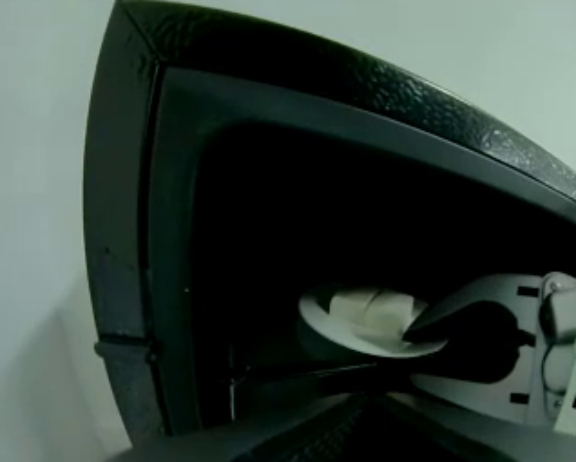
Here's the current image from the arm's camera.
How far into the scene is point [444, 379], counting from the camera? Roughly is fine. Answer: The distance between the lens and point [444, 379] is 0.14 m.
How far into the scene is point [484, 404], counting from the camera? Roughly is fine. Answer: The distance between the lens and point [484, 404] is 0.12 m.
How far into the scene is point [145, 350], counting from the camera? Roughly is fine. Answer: The distance between the lens and point [145, 350] is 0.09 m.
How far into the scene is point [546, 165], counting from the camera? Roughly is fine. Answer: The distance between the lens and point [546, 165] is 0.11 m.
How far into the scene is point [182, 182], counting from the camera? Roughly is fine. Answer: The distance between the lens and point [182, 182] is 0.08 m.
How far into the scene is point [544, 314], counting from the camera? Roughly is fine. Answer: The distance between the lens and point [544, 314] is 0.11 m.
